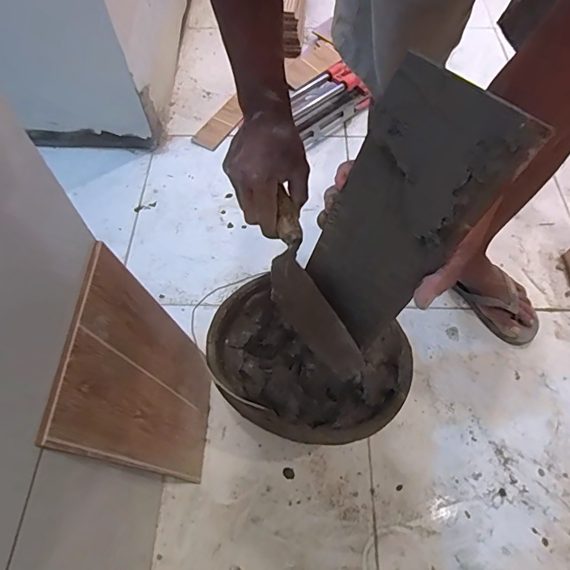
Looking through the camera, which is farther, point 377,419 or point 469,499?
point 469,499

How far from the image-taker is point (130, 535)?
2.078ft

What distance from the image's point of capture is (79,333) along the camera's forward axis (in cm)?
39.1

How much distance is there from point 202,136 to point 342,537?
0.952 metres

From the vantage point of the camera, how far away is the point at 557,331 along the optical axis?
0.812m

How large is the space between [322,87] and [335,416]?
0.871m

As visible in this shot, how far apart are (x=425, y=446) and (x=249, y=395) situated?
338 millimetres

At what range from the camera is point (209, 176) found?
1009 mm

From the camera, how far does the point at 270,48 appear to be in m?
0.423

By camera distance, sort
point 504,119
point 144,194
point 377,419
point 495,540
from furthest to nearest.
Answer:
point 144,194
point 495,540
point 377,419
point 504,119

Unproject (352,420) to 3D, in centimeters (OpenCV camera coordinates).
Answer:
(9.1, 18.5, 56.0)

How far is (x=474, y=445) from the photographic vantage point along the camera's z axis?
0.710 meters

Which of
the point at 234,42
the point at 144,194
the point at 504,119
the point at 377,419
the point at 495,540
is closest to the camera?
the point at 504,119

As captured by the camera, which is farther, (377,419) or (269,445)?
(269,445)

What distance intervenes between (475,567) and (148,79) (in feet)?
3.875

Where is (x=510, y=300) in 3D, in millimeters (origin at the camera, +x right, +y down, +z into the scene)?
(441, 30, 804)

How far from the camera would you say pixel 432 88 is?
26.1 centimetres

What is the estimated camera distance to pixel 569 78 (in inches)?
11.34

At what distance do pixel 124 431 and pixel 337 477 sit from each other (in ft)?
1.263

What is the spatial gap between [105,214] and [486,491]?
3.086 feet

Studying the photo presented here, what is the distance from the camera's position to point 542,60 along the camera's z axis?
298mm

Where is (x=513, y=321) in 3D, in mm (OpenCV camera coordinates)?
(437, 70, 788)

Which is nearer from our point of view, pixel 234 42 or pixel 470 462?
pixel 234 42
